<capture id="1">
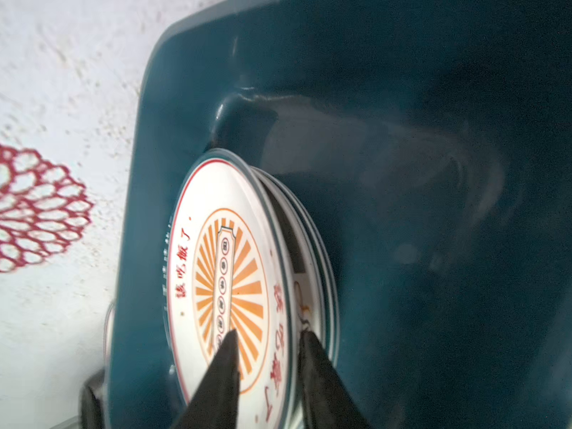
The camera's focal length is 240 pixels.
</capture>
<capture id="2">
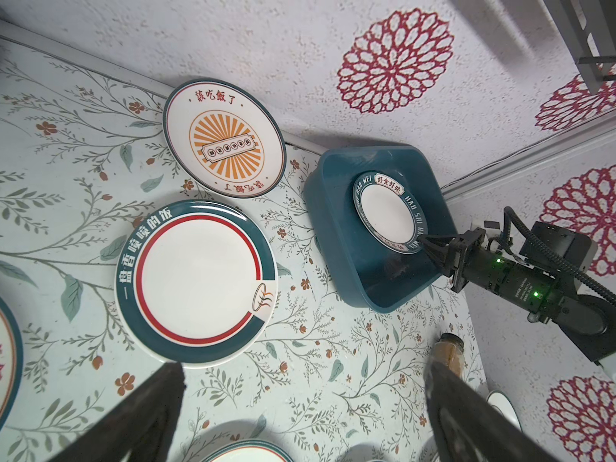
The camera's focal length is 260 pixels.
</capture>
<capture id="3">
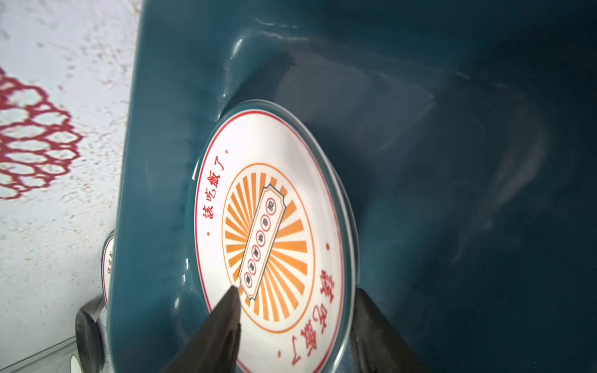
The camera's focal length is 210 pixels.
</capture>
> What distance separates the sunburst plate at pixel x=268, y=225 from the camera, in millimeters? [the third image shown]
144 millimetres.
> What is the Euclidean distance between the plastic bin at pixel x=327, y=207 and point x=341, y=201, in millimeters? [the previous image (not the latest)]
120 millimetres.
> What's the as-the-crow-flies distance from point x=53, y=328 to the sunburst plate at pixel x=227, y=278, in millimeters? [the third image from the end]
406 millimetres.
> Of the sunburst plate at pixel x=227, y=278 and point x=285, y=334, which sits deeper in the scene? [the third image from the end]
The sunburst plate at pixel x=227, y=278.
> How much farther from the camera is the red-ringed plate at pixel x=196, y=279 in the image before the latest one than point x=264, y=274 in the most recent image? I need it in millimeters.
160 millimetres.
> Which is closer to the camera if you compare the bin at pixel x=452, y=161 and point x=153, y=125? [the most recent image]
The bin at pixel x=452, y=161.
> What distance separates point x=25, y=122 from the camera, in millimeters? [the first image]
182 millimetres.
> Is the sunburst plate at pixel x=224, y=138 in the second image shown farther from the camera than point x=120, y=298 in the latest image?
Yes.
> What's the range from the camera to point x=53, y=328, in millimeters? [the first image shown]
363 millimetres.
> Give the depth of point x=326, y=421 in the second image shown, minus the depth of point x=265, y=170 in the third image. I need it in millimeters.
211 millimetres.
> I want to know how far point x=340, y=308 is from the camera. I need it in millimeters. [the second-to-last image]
421 millimetres.
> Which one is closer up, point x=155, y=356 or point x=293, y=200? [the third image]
Point x=293, y=200.
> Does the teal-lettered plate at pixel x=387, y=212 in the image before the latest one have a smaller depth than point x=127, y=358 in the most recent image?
No.
